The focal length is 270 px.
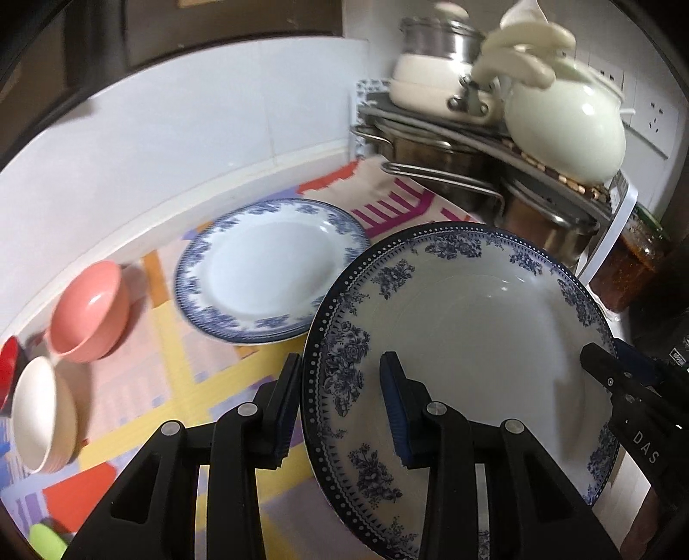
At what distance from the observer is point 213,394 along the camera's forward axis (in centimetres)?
18.6

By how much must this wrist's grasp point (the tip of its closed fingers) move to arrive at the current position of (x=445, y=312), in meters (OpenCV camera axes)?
(0.061, -0.023, 0.016)

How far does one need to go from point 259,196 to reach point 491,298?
0.33 metres

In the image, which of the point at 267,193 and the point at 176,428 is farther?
the point at 267,193

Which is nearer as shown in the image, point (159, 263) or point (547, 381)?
point (547, 381)

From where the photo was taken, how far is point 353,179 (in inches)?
15.32

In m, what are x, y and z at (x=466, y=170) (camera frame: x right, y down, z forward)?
(0.161, -0.159, 0.289)

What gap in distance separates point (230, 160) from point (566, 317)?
0.41 m

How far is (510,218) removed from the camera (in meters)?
0.28

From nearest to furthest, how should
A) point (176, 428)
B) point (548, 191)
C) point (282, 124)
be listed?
point (176, 428), point (548, 191), point (282, 124)

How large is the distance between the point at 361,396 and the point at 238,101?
1.160 feet

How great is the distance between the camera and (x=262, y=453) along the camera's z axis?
0.213 ft

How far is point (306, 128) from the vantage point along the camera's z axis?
34.4 cm

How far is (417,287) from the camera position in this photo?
0.489ft

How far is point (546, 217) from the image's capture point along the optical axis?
0.730 feet

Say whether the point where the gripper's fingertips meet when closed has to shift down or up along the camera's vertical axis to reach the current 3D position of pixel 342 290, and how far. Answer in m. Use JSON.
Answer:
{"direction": "up", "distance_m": 0.036}

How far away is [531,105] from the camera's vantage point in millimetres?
151

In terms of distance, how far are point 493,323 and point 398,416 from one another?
10.1 centimetres

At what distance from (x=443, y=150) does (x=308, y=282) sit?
0.757 ft

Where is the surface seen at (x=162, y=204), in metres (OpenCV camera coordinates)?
(-0.238, -0.117, 0.279)

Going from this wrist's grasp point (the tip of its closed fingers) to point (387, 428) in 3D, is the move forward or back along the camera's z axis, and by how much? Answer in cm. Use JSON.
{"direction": "back", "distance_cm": 2.5}

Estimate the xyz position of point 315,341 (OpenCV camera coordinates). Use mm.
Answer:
(-12, 22, 120)

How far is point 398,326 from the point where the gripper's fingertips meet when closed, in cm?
3.5

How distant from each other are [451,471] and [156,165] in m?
0.38

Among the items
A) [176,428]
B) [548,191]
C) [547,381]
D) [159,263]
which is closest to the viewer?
[176,428]

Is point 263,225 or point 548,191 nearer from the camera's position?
point 548,191

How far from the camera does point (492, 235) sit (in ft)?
0.55
